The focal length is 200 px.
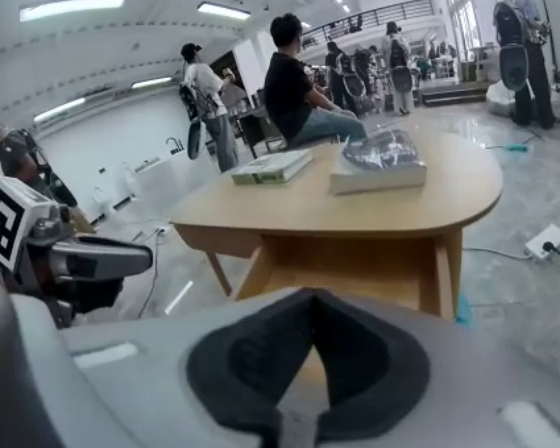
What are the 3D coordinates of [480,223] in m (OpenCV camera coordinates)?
(0.853, 0.033, 0.610)

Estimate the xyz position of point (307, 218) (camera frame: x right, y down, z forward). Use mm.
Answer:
(50, -10, 361)

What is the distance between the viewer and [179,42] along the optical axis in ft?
10.211

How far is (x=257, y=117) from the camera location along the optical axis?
2865 mm

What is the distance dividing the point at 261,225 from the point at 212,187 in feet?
1.518

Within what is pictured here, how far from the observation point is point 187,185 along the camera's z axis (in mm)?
2906

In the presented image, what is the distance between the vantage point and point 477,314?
0.409 meters

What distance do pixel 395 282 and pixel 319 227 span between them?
0.167m

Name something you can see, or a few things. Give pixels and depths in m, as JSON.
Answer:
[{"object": "table", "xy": [345, 202], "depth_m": 0.355}]

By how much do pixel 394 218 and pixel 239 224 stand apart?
312 millimetres

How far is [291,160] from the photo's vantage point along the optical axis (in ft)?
1.906

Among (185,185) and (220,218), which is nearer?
(220,218)

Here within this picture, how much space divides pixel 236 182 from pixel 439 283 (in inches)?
25.42

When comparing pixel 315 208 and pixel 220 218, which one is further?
pixel 220 218

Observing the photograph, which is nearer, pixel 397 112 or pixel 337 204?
pixel 337 204

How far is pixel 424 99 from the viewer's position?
8.756ft

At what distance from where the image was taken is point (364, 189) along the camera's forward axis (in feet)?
1.156

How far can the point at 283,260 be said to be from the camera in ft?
1.533
